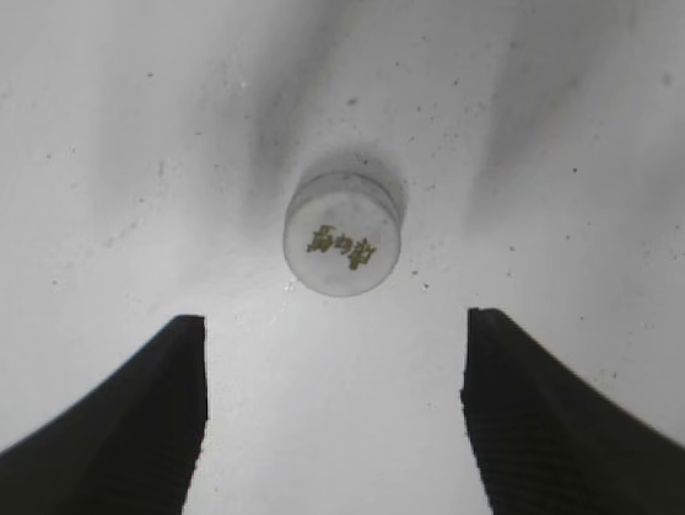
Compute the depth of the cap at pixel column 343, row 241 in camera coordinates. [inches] Somewhere near 5.9 in.
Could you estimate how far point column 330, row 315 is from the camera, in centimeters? Roughly 17.1 cm from the viewpoint.
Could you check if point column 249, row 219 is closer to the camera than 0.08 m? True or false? false
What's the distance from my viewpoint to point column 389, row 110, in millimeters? Looks like 145 mm.
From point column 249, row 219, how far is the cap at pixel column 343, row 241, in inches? Somewhere around 1.1 in.
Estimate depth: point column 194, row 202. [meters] That's 0.157 m.
